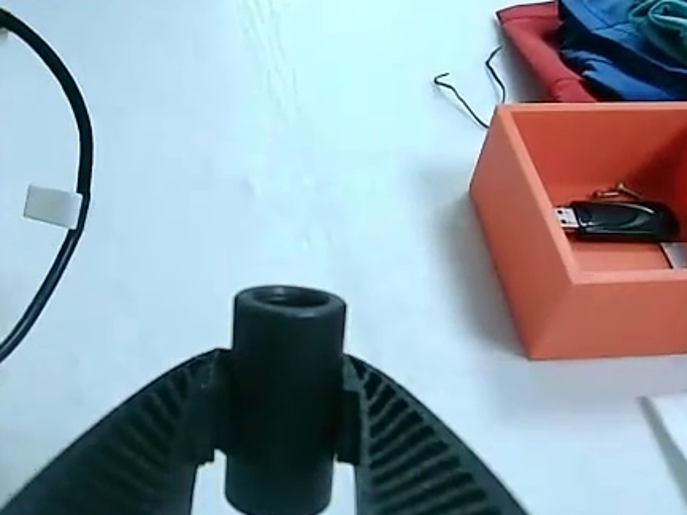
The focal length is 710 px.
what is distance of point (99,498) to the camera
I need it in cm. 9.2
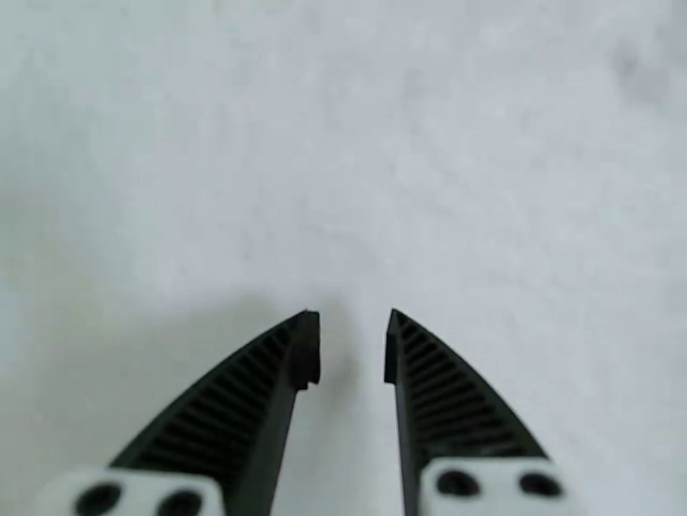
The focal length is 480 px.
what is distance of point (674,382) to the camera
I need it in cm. 13.5
